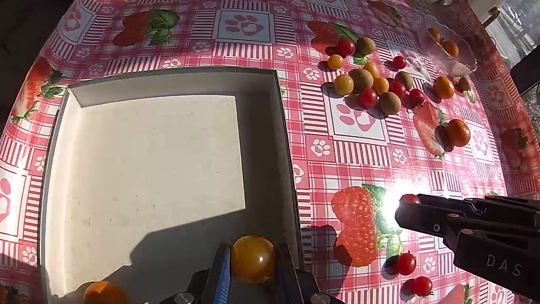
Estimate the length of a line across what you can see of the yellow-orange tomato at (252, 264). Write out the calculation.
Physical size ≈ 2.3 cm
Edges: (252, 235), (252, 283)
Size in the image = 283 − 235 = 48 px
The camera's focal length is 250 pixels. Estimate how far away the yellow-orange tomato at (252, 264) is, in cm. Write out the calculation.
Depth = focal length × physical size / size in the image = 250 × 2.3 / 48 = 12.0 cm
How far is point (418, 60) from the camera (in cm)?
31.1
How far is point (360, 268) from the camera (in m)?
0.212
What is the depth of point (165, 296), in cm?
18.5
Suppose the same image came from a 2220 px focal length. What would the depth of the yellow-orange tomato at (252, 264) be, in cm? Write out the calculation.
Depth = focal length × physical size / size in the image = 2220 × 2.3 / 48 = 106.4 cm
